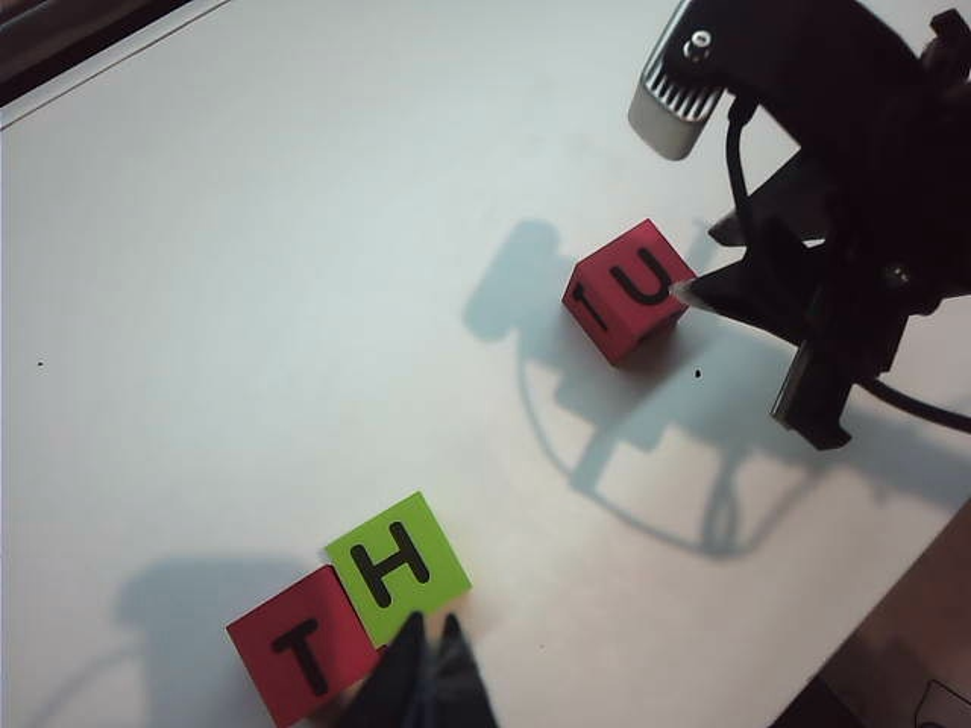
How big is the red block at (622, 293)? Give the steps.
Actual size: about 6.6 cm
Opposite edges: (582, 325), (676, 252)
Size in the image = sqrt((676 - 582)^2 + (325 - 252)^2) = 119 px
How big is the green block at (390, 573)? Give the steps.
Actual size: about 5.1 cm
Opposite edges: (348, 597), (448, 541)
Size in the image = sqrt((448 - 348)^2 + (597 - 541)^2) = 115 px
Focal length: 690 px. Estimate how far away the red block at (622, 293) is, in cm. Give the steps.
Distance = focal length * actual size / size in the image = 690 * 6.6 / 119 = 38.3 cm
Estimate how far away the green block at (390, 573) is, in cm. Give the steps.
Distance = focal length * actual size / size in the image = 690 * 5.1 / 115 = 30.6 cm
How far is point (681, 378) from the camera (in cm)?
40.9
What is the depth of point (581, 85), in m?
0.470
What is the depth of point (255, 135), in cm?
44.2
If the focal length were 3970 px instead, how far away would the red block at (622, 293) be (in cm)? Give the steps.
Distance = focal length * actual size / size in the image = 3970 * 6.6 / 119 = 220.2 cm
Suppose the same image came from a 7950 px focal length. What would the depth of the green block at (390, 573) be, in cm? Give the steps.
Distance = focal length * actual size / size in the image = 7950 * 5.1 / 115 = 352.6 cm
